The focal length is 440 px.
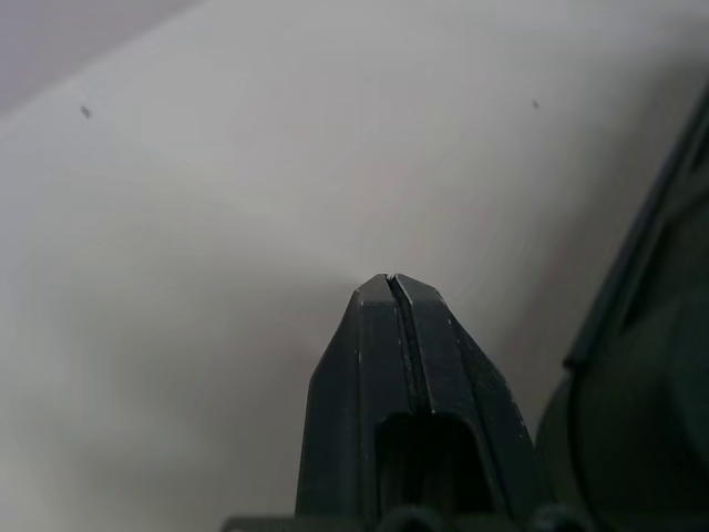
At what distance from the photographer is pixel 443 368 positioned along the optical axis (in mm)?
64

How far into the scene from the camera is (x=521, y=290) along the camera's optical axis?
12.0 cm

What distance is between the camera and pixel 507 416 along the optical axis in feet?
0.20

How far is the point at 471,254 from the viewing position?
0.419 ft

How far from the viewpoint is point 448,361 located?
6.6 centimetres

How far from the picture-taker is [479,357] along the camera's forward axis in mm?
69

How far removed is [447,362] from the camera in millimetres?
65

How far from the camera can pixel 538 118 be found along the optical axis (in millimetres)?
158

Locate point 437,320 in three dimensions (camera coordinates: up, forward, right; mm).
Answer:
(-9, 72, 14)

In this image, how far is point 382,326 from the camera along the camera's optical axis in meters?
0.07
